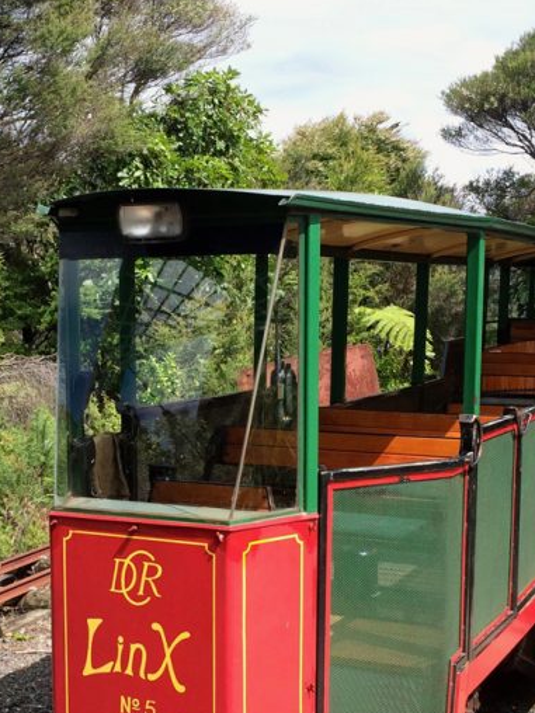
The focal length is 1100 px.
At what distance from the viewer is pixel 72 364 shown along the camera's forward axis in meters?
4.06

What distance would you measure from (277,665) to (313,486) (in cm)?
61

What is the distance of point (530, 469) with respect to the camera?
5.95m

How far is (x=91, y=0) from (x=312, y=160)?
25.9 ft

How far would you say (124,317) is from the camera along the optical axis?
4.14m

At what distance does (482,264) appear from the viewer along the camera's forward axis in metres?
4.84

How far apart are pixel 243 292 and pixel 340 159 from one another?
23.3 m

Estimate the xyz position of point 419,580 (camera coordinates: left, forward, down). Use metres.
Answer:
(-0.59, 4.23, 0.87)

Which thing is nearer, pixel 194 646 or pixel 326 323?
pixel 194 646

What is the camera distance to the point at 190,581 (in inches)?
137

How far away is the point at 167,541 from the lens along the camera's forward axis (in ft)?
11.6

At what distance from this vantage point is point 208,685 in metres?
3.46

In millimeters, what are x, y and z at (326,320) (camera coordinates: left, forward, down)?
(-298, 5740, -177)

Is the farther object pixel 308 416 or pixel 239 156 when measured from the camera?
pixel 239 156

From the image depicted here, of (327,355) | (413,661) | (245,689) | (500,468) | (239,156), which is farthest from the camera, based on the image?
(239,156)

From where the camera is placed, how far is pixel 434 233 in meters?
4.76

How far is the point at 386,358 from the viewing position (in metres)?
17.6

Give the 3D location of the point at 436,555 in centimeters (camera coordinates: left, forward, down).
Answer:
(-67, 434, 79)

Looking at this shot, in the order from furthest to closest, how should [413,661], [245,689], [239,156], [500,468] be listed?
1. [239,156]
2. [500,468]
3. [413,661]
4. [245,689]

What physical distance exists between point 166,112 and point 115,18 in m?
4.20

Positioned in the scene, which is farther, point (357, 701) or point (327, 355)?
point (327, 355)

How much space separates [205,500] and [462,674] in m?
1.56

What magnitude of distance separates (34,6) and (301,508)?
1631 cm
